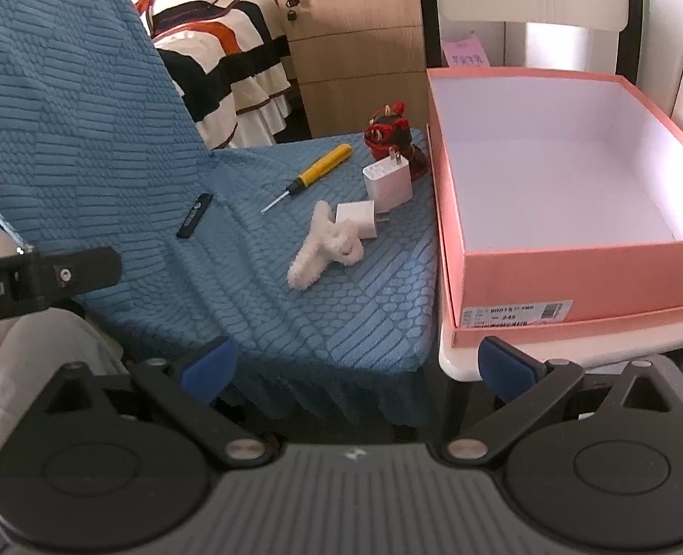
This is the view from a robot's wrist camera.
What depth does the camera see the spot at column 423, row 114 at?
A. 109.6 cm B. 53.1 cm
A. 109.6 cm
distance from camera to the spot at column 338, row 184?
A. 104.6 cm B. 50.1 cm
B. 50.1 cm
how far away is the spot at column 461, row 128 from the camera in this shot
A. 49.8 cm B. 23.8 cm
A. 49.8 cm
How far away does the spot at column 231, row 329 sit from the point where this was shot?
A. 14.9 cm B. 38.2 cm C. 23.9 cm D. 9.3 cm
B. 38.2 cm
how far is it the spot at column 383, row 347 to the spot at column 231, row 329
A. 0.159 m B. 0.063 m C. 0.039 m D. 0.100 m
A. 0.159 m
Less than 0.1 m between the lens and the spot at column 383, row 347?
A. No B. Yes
A. No
